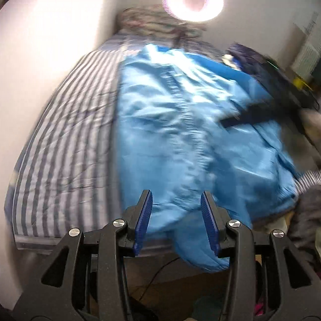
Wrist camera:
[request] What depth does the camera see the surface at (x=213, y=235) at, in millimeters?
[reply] 74 millimeters.
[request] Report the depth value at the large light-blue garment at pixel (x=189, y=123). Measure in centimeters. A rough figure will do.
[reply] 32 centimeters.
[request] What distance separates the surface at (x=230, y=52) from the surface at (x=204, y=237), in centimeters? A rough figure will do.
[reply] 72 centimeters.
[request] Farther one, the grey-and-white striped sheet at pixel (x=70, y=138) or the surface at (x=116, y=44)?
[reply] The surface at (x=116, y=44).
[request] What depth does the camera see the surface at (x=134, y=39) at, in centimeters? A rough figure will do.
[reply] 78 centimeters.
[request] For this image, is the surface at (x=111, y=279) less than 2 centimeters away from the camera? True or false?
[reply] False.
